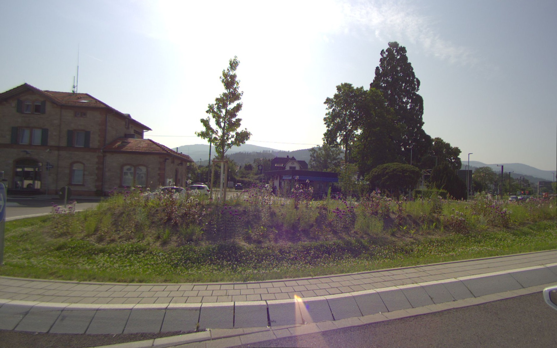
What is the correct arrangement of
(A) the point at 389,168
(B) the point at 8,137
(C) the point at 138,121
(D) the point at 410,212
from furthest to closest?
(C) the point at 138,121 → (B) the point at 8,137 → (A) the point at 389,168 → (D) the point at 410,212

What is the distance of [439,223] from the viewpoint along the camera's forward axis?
8.16 meters

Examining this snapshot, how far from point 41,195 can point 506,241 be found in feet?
104

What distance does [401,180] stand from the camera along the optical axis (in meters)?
11.7

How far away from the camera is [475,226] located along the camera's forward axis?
868 centimetres

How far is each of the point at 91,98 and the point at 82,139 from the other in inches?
172

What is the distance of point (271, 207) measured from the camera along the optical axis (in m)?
7.50

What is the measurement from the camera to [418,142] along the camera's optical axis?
180 ft

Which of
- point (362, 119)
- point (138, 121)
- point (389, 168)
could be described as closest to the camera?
point (389, 168)

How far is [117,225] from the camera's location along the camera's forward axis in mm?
6829

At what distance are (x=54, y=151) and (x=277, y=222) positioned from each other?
31064mm

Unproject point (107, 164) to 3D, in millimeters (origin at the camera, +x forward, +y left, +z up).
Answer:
(29107, 17669, 1093)

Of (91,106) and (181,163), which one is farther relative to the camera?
(181,163)

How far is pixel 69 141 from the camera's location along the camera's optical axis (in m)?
28.5

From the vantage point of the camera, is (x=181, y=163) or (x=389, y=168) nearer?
(x=389, y=168)

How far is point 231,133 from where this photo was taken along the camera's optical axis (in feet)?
42.9

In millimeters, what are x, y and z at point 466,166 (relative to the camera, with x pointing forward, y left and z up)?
(63931, -41631, 1970)

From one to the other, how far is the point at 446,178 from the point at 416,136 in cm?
1630

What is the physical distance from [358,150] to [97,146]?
109 ft

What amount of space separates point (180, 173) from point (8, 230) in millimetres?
29679

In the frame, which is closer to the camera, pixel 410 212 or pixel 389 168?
pixel 410 212

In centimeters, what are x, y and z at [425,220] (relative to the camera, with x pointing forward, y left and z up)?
(862, -437, -128)

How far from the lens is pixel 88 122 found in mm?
28780
